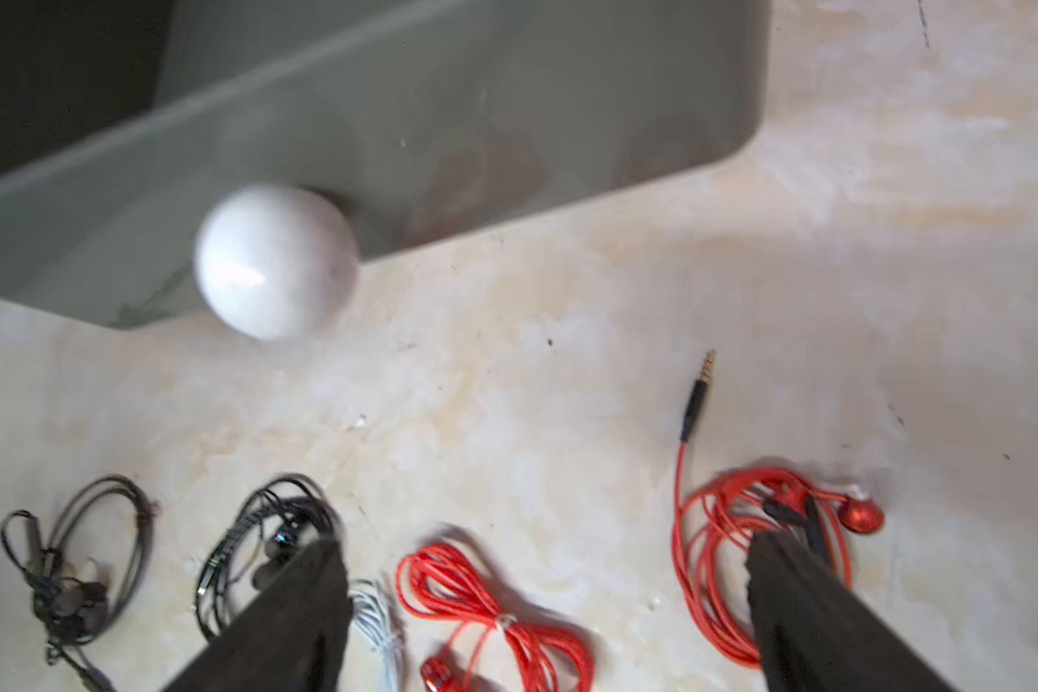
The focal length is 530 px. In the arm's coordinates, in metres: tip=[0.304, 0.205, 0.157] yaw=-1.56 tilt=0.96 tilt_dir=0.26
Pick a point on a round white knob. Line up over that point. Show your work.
Round white knob: at (273, 256)
Spot straight below the gripper: (664, 564)
Gap right in the picture ≈ -0.037 m
Gap up in the picture ≈ 0.047 m
Picture right, in the arm's axes = (cos(yaw), sin(yaw)) = (cos(-1.56), sin(-1.56)) = (0.011, -1.000)
Picture up, in the arm's axes = (-sin(yaw), cos(yaw)) = (1.000, 0.011)
Move = gap right × picture right + gap up × picture up = -0.037 × (0.011, -1.000) + 0.047 × (1.000, 0.011) = (0.047, 0.038) m
Target = tip + move = (0.304, 0.205) + (0.047, 0.038) = (0.351, 0.243) m
Length of the move = √(0.047² + 0.038²) = 0.060 m
Already lined up (within 0.02 m)? 0.060 ≥ 0.02, so no
